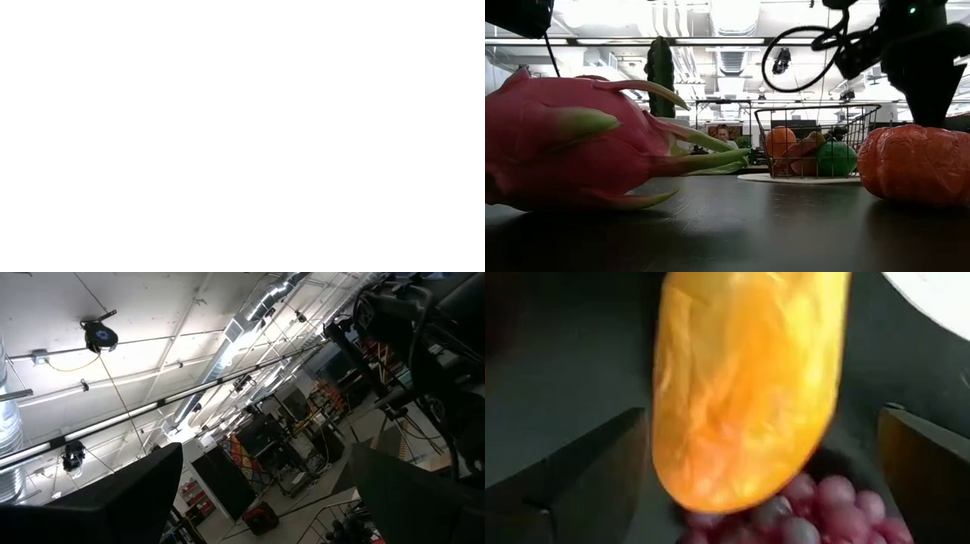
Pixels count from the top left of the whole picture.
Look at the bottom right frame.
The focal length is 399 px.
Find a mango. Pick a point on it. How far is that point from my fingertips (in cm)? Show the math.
Where the fingertips would meet: pixel (771, 428), depth ≈ 10.9 cm
Mango: pixel (754, 341), depth ≈ 11.7 cm
Ahead = object depth - fingertip depth = 11.7 - 10.9 = 0.8 cm
Right of the fingertips ≈ -0.4 cm
Down from the fingertips ≈ -2.4 cm
Total distance = sqrt(ahead^2 + right^2 + down^2) = sqrt(0.8^2 + (-0.4)^2 + (-2.4)^2) = 2.6 cm
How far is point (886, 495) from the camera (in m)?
0.223
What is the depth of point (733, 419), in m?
0.126
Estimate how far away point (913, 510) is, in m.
0.089
